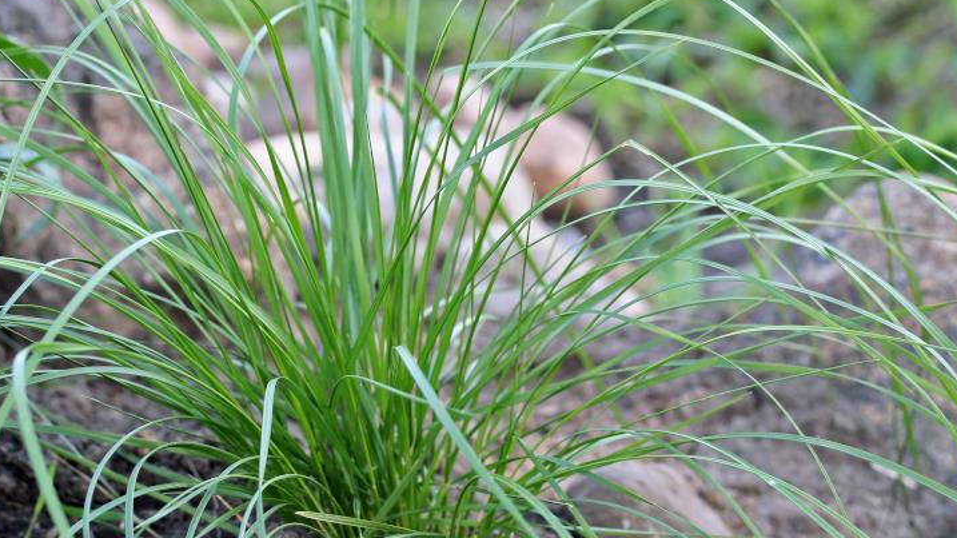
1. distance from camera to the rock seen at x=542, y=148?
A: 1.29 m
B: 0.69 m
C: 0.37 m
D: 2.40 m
A
